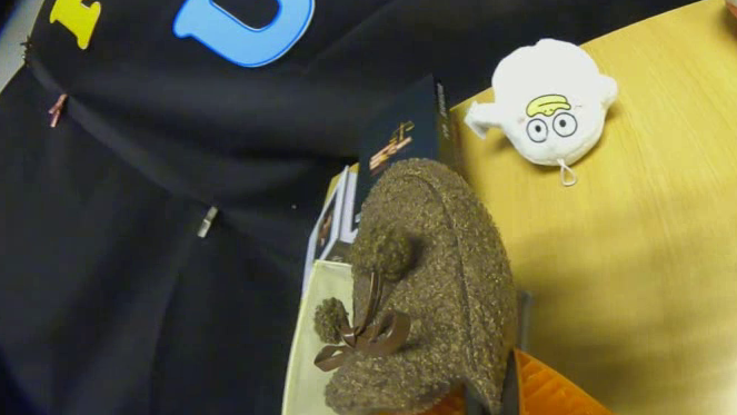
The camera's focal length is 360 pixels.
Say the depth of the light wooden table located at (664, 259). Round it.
27 centimetres
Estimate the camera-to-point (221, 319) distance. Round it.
102 centimetres
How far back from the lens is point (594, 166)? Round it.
38 centimetres
